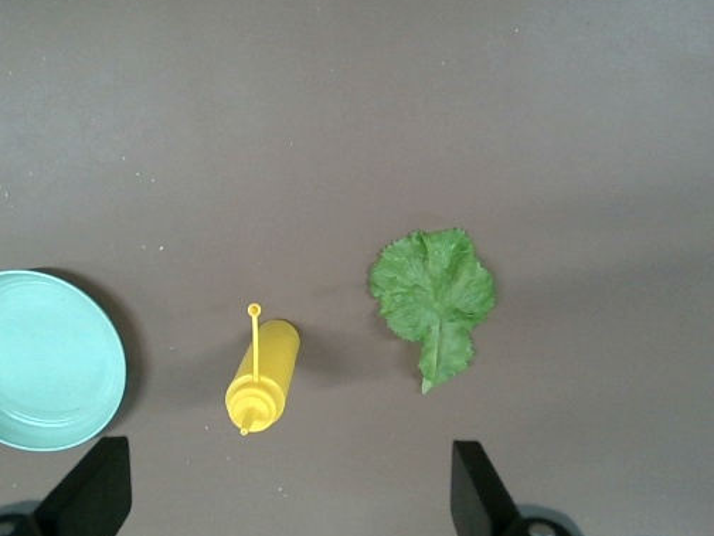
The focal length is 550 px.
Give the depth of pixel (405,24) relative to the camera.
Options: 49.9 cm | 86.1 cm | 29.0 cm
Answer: 49.9 cm
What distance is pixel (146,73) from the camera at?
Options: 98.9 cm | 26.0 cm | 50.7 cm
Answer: 50.7 cm
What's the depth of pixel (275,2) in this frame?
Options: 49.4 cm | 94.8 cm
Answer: 49.4 cm
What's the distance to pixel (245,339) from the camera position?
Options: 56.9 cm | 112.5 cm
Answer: 56.9 cm
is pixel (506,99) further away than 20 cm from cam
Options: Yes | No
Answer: Yes
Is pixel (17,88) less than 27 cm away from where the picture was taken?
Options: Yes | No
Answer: No
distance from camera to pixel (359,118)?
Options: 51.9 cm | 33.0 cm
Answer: 51.9 cm
